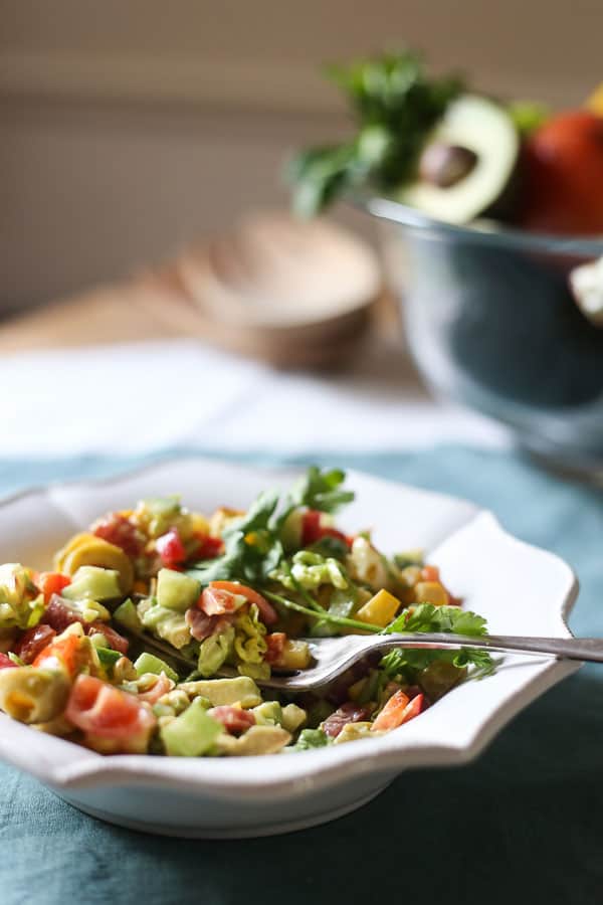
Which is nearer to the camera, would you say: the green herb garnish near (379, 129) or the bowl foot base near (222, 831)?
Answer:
bowl foot base
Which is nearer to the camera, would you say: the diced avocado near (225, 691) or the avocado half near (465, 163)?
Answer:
diced avocado
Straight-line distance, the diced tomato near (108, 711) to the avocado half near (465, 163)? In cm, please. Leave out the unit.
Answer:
52.9
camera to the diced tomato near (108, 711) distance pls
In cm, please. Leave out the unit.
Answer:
62.0
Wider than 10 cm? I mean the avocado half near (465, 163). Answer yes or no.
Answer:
no
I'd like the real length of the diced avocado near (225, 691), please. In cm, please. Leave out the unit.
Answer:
3.3
